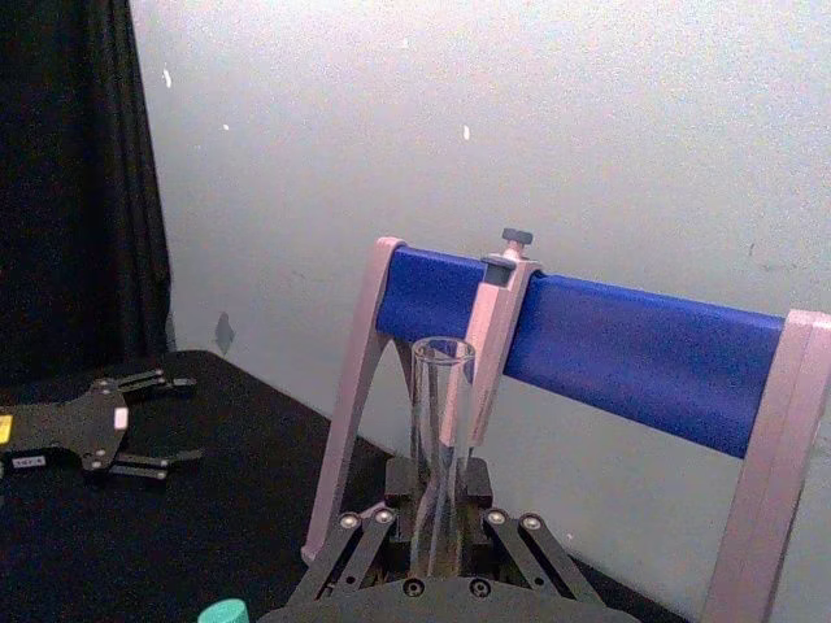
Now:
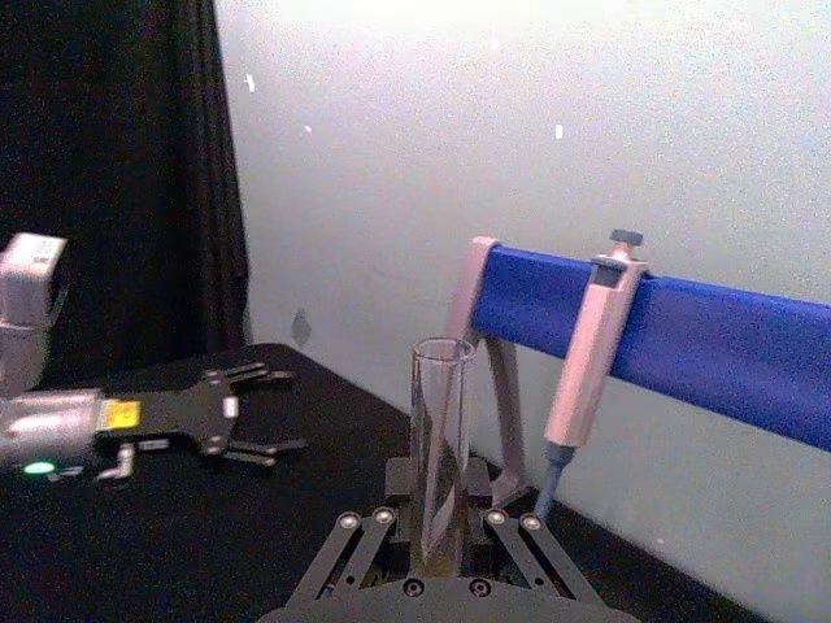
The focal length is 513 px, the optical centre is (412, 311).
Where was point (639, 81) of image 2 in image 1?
[538, 79]
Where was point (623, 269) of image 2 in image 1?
[513, 267]
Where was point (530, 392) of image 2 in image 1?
hidden
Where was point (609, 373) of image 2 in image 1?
[503, 372]
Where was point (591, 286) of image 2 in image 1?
[482, 285]
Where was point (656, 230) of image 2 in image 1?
[558, 229]
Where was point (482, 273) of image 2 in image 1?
[386, 273]
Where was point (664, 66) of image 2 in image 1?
[560, 65]
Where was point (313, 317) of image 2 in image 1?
[236, 321]
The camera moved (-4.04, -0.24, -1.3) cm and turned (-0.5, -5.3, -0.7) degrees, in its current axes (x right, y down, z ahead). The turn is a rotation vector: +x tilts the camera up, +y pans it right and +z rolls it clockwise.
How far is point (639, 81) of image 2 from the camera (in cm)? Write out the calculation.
In image 1: (538, 79)
Lens distortion: small
Without the rotation = (538, 79) rotated by (0.5, 5.3, 0.7) degrees = (593, 69)
Shift in x = 593 - 639 = -46 px
Pixels from centre = 593 - 412 = 181 px
Depth = (focal length * move right - pixels from centre * move ahead) / shift = (513 * (-4.04) - 181 * (-1.3)) / (-46) = (-2072.52 - (-235.3)) / (-46) = -1837.22 / (-46) = 39.9 cm
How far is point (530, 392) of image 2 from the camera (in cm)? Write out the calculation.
In image 1: hidden, so can't triangulate
Depth by eye ~ 53.4 cm
